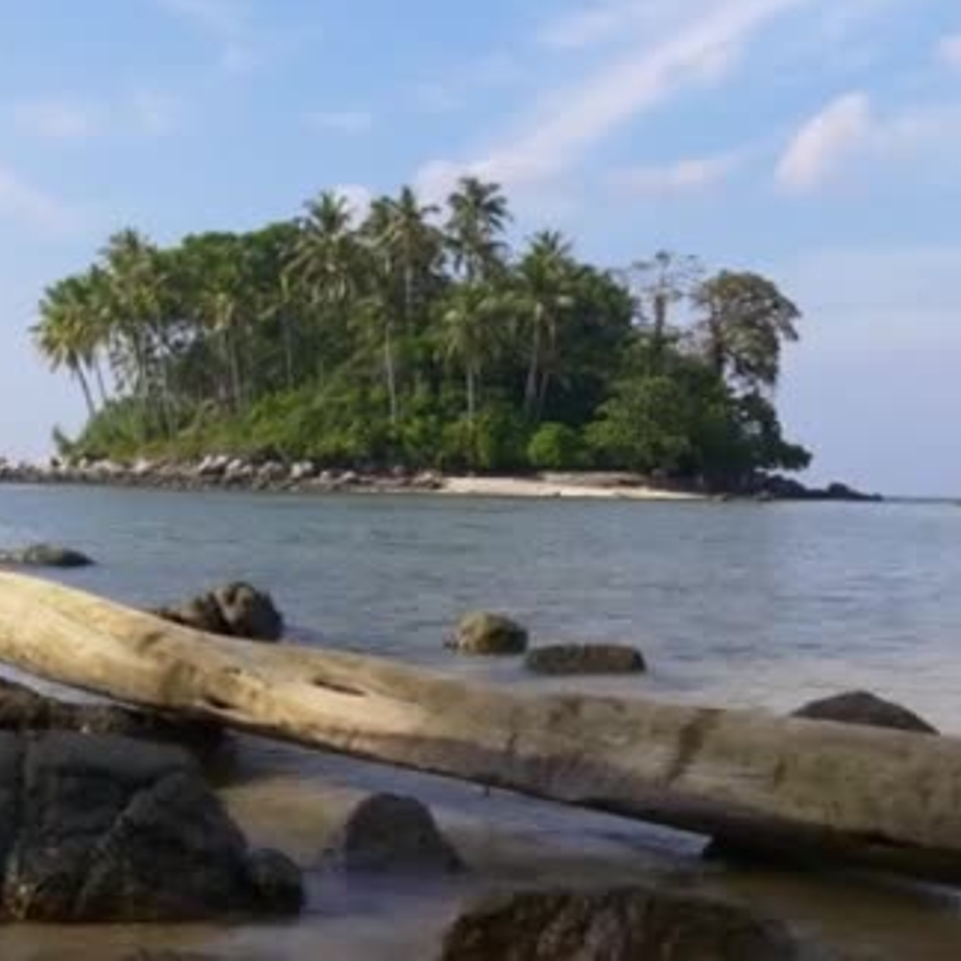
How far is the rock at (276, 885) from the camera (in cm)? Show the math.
Edges: (275, 849), (275, 915)
Physical size ≈ 21.9 cm
Size in pixels = 915 - 849 = 66 px
Focal length ≈ 1600 px
Distance = focal length * physical size / size in pixels = 1600 * 21.9 / 66 = 530.9 cm
